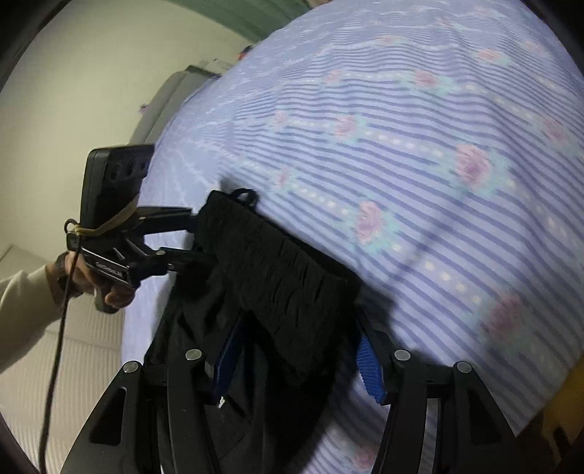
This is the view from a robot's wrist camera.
The depth of the gathered elastic waistband near (277, 270) is 4.3 in.
The camera is separated from the spot at (227, 158) by 9.5 in.
From the viewpoint of this photo, the spot at (273, 245) is 4.5 in away.
The depth of the spot at (371, 220) is 3.9 in.
As the crow flies, the gathered elastic waistband near (277, 270) to the spot at (371, 220) is 2.0 in.
From the viewpoint of this photo, the spot at (484, 256) is 2.4 in away.
